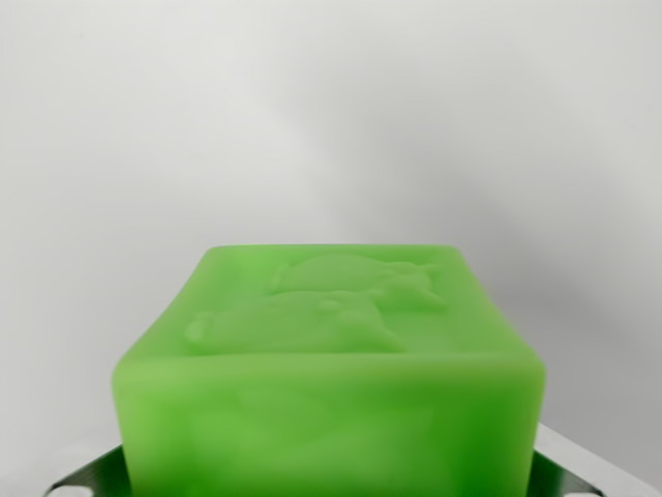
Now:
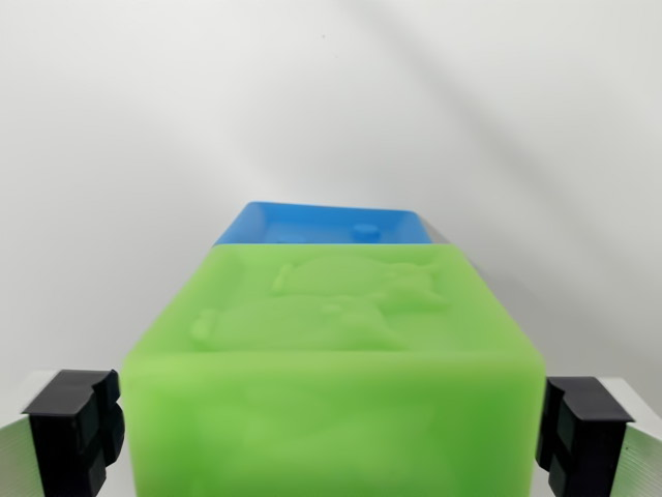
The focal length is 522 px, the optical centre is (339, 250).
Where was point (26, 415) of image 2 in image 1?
out of view
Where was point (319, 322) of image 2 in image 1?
moved
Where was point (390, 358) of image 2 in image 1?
moved
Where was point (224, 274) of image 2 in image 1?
moved
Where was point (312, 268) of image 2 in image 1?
moved
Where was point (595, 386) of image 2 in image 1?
out of view
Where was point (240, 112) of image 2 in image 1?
hidden
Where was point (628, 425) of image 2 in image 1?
out of view
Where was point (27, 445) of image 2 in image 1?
out of view
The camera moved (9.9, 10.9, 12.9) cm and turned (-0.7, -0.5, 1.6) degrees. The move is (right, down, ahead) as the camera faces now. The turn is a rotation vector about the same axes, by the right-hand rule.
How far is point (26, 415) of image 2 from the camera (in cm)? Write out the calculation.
Match in image 1: out of view, so can't triangulate
Depth ≈ 8.6 cm
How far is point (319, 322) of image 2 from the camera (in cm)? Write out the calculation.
Match in image 1: it moved, so can't triangulate
Depth ≈ 7.7 cm
